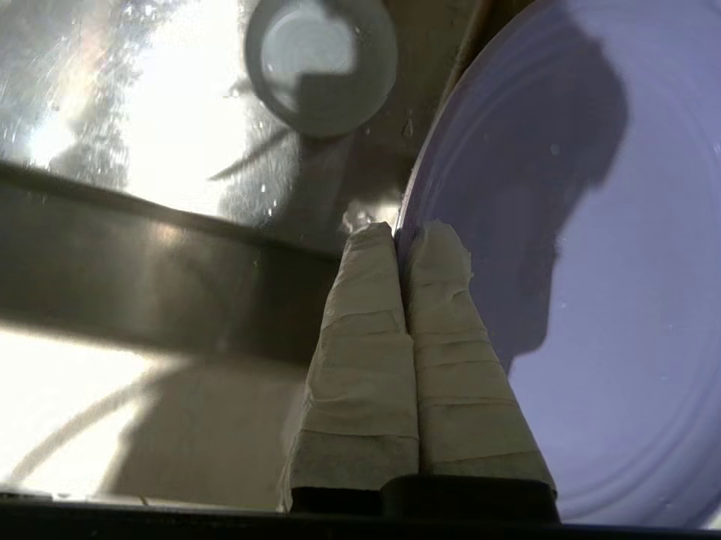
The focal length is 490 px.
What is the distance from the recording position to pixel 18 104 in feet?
1.264

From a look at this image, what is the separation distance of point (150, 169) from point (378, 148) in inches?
7.97

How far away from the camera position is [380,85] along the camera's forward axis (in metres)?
0.422

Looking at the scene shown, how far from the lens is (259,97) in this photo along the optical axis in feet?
1.353

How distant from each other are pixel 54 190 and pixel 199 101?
5.61 inches

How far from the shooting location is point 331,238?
455 millimetres

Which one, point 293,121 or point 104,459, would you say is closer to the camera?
point 104,459

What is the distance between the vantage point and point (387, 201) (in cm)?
45.6

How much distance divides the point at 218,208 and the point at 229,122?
7.6 cm

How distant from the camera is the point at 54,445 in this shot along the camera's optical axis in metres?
0.260

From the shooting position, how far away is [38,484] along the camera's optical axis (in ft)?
0.865

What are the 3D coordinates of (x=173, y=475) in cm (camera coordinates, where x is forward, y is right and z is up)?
(27.9, -10.9, -12.1)

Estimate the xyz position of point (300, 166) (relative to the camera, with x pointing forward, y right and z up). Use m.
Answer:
(0.436, -0.054, 0.093)

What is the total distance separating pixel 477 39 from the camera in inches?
16.79

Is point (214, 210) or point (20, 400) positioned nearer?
point (20, 400)

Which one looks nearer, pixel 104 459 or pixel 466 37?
pixel 104 459

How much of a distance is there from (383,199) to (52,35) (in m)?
0.304

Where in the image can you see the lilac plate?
[655, 285]
